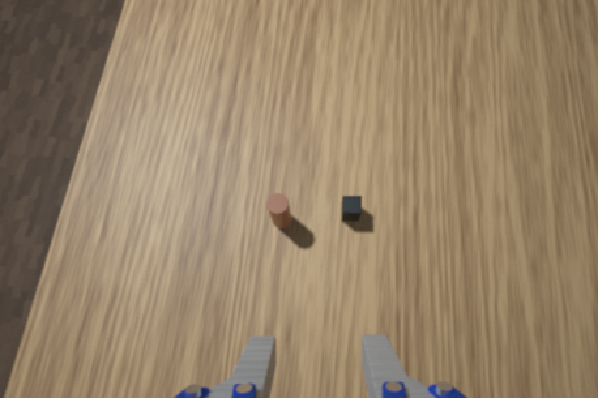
Question: Nearer to the end effector: the cylinder near 280,210 or the spot at pixel 193,268?
Answer: the cylinder near 280,210

Question: Relative distance to fingertips: is the spot at pixel 486,281 or the block near 351,208 closer?
Answer: the block near 351,208

